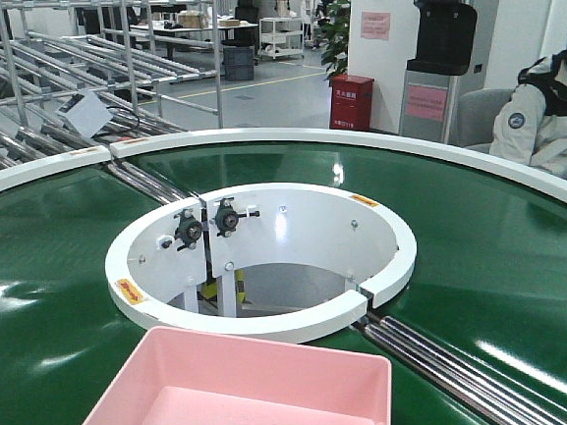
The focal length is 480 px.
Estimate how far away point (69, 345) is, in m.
0.789
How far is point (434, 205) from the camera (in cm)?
125.7
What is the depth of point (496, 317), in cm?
85.4
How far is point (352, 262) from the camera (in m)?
1.256
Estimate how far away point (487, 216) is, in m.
1.207
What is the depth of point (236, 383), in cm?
66.7
